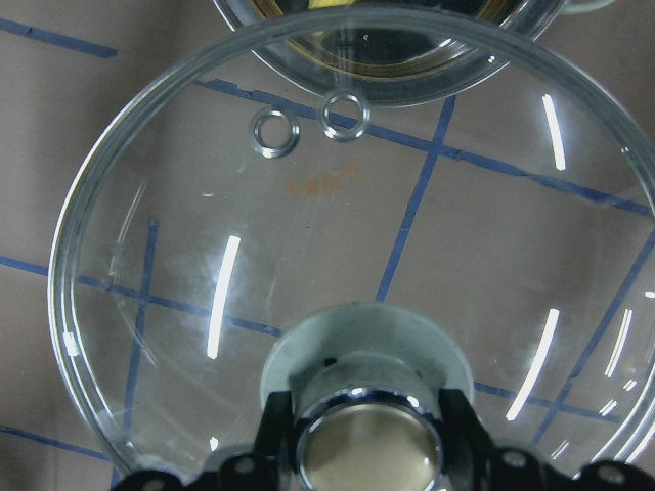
3D dist the spot at (261,169) to the spot at (497,56) - 31cm.
distance from camera to the spot at (7,185) - 48cm.
3D distance between the spot at (333,264) and the spot at (253,274) - 8cm.
camera-nearest of the spot at (261,169) and the spot at (539,405) - The spot at (261,169).
the spot at (497,56) observed depth - 17cm.
line length the spot at (247,234) to the spot at (539,405) - 38cm.
